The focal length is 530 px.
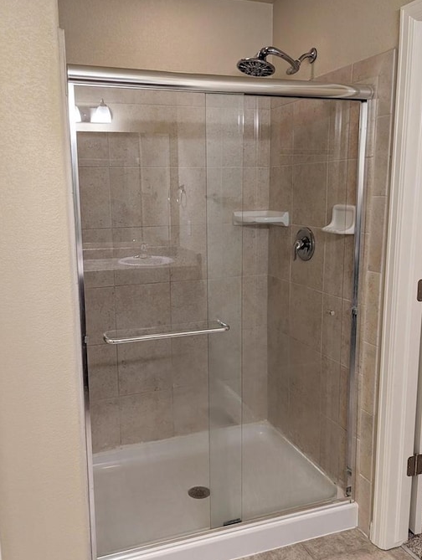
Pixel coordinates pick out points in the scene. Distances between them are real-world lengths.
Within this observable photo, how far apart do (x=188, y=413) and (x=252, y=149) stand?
1229 millimetres

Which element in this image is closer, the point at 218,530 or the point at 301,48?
the point at 218,530

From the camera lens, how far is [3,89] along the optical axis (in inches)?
59.1

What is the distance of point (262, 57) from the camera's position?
7.44 feet

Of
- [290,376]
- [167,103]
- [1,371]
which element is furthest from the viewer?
[290,376]

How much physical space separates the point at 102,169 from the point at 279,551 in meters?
1.69

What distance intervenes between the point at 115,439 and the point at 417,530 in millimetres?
1408

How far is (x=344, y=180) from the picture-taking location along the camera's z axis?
84.9 inches

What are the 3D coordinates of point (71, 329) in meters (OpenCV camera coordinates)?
(-0.45, 0.16, 1.70)

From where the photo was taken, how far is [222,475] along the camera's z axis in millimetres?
2231

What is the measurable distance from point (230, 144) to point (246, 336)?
81 cm

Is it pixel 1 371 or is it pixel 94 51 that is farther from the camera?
pixel 94 51

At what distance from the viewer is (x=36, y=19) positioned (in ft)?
4.90

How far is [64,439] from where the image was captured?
1.75 m

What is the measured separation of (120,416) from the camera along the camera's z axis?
2.61 meters

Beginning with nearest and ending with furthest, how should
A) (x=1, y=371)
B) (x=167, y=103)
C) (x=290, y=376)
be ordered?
(x=1, y=371) → (x=167, y=103) → (x=290, y=376)

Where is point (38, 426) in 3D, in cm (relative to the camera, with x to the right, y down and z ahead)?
(-56, 48, 172)

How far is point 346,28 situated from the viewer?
2.18m

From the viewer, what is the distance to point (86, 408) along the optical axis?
1836 mm

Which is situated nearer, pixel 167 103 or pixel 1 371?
pixel 1 371

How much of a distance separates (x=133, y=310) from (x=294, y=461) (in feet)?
3.29

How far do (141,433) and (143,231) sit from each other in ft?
3.55

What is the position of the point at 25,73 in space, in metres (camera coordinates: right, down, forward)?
(-0.53, -0.60, 1.51)
